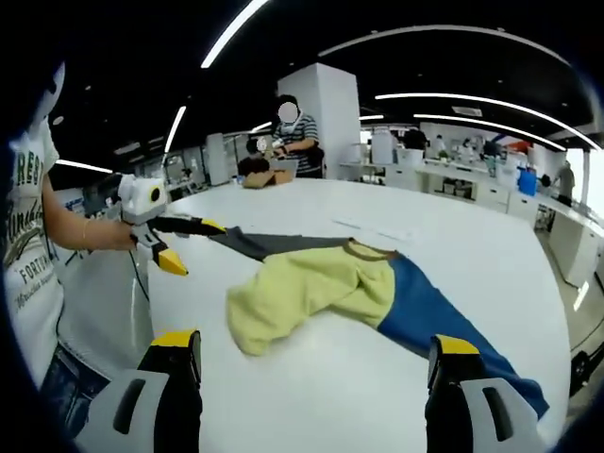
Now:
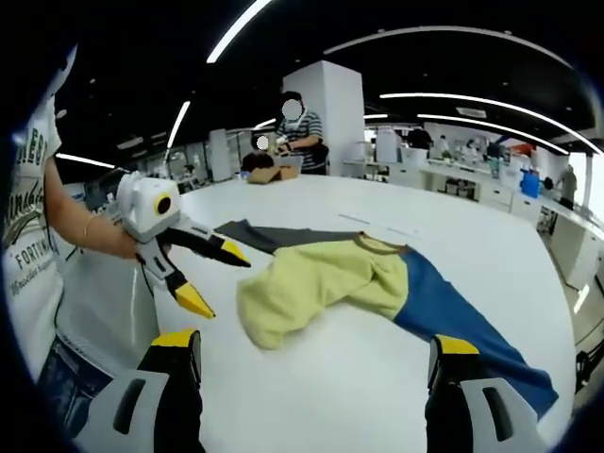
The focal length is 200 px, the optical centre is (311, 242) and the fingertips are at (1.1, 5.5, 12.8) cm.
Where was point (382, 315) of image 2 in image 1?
[366, 324]
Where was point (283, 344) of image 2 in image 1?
[268, 352]
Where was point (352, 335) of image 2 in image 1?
[335, 343]
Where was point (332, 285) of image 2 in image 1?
[316, 294]
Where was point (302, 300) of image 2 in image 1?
[286, 309]
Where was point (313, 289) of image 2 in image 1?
[298, 298]
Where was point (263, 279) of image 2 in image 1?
[249, 289]
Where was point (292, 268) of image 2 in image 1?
[280, 277]
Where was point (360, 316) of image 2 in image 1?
[344, 324]
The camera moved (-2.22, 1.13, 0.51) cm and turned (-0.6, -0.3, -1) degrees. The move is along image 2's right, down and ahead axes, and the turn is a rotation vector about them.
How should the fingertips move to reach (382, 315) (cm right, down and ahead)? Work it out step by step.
In image 1: (366, 324)
Lens distortion: too large to triangulate
Estimated depth ≈ 24.7 cm
Right of the camera ≈ 9.7 cm
Down from the camera ≈ 10.0 cm
Offset = (right, down, depth) - fingertips = (9.7, 10.0, 24.7) - (1.1, 5.5, 12.8) = (8.6, 4.5, 11.9) cm
If I closed now, would that point be between the fingertips? no
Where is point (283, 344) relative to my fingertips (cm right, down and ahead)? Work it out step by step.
In image 1: (268, 352)
Lens distortion: too large to triangulate
Estimated depth ≈ 22.2 cm
Right of the camera ≈ -3.4 cm
Down from the camera ≈ 12.7 cm
Offset = (right, down, depth) - fingertips = (-3.4, 12.7, 22.2) - (1.1, 5.5, 12.8) = (-4.5, 7.2, 9.4) cm
If I closed now, would that point be between the fingertips? no
